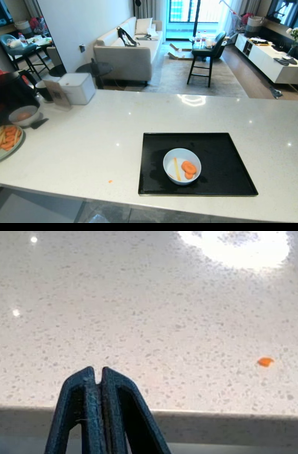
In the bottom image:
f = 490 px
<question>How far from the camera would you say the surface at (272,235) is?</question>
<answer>The camera is 55.4 centimeters from the surface at (272,235).</answer>
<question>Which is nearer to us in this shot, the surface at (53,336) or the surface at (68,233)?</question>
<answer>I'd say the surface at (53,336).</answer>
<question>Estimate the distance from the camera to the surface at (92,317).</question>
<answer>Somewhere near 42.9 centimeters.</answer>
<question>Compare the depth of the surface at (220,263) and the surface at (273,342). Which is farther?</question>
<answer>The surface at (220,263), I'd say.</answer>
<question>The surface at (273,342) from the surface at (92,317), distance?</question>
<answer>15.2 centimeters</answer>
